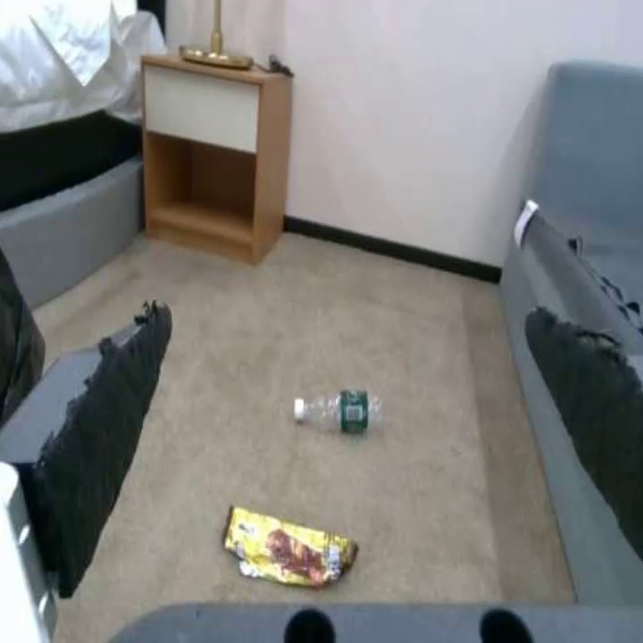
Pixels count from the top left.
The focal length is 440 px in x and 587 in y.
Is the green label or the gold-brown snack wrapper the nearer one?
The gold-brown snack wrapper
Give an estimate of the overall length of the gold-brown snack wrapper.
About 0.19 metres
